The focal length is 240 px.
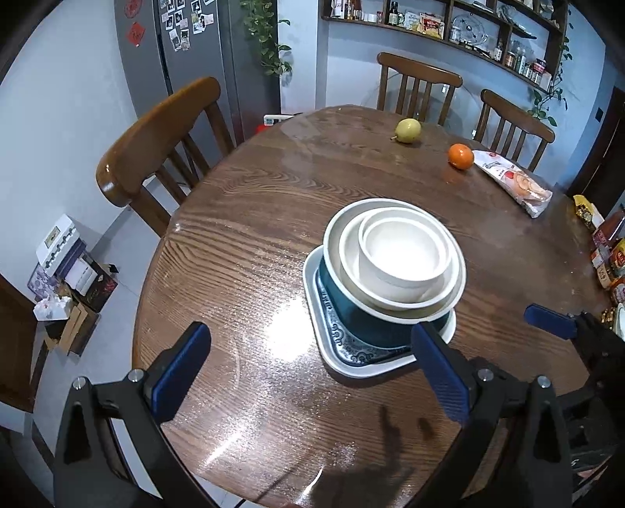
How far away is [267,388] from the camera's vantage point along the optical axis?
0.201m

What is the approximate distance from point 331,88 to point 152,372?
162.3 centimetres

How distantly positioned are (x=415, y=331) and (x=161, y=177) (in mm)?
464

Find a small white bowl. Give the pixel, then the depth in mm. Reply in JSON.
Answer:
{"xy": [402, 254], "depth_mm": 207}

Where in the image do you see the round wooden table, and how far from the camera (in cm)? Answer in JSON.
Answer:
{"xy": [254, 242], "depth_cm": 29.9}

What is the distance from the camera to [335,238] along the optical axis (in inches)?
8.61

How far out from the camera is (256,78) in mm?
1000

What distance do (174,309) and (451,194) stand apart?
0.465 meters

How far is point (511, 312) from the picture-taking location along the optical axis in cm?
24.2

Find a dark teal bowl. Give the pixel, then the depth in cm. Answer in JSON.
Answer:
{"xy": [363, 324], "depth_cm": 19.5}

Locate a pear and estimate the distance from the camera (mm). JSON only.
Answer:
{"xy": [407, 131], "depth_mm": 433}

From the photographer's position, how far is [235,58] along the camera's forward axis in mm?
790

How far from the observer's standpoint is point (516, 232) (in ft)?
1.082

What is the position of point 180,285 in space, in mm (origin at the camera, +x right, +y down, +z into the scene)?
(-163, 36, 260)

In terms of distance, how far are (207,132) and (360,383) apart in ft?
4.402

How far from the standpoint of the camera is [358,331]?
20.1cm

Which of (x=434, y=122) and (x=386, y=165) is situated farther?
(x=434, y=122)

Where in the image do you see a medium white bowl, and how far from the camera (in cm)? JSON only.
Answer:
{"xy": [352, 270], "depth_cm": 19.9}

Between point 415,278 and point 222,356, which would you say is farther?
point 222,356

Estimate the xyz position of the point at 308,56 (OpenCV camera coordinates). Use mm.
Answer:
(-30, -1093, 977)

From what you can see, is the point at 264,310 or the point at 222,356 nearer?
the point at 222,356

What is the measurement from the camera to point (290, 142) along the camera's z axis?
0.450 metres

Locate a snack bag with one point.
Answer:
(516, 184)
